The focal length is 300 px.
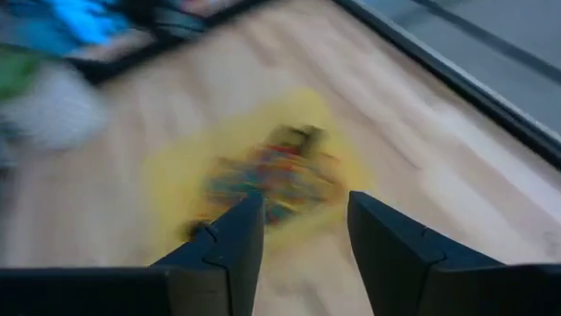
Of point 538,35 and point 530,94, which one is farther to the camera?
point 538,35

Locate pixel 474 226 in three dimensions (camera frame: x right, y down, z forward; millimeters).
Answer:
(219, 77, 337)

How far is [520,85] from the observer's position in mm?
1453

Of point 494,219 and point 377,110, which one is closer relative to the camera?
point 494,219

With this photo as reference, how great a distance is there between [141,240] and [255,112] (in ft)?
0.84

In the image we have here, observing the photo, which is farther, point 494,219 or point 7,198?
point 7,198

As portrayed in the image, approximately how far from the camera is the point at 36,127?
1.648 feet

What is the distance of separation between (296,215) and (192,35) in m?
0.49

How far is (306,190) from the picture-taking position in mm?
401

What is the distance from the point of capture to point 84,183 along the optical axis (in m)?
0.49

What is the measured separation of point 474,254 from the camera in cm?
6.4

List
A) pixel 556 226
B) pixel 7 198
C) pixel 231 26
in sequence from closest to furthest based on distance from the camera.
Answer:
1. pixel 556 226
2. pixel 7 198
3. pixel 231 26

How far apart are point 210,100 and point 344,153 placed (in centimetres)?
26.3

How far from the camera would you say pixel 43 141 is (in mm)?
528

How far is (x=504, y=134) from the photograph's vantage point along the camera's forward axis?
1.275 ft

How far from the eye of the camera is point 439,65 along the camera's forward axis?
45.8 cm

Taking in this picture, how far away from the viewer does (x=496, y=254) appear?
0.32 metres

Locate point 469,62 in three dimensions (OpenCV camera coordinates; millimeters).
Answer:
(1024, -516, 1607)

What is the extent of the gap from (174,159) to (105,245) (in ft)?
0.50

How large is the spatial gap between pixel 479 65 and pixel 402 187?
159.8 cm

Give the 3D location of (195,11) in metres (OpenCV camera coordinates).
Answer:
(-0.193, -0.333, 0.683)

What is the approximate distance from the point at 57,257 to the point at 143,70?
0.39m

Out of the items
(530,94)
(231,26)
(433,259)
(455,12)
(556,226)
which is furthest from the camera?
(455,12)
